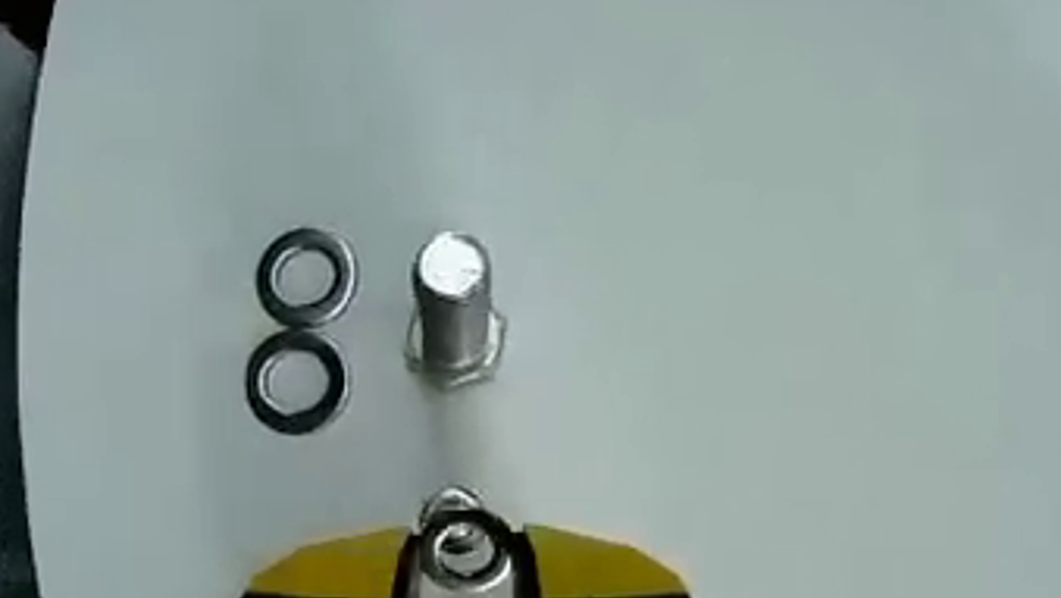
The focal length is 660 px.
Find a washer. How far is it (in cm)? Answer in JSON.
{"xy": [305, 239], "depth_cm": 23.5}
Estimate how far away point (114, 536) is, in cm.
19.1
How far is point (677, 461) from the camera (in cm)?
19.8
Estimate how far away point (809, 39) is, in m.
0.277
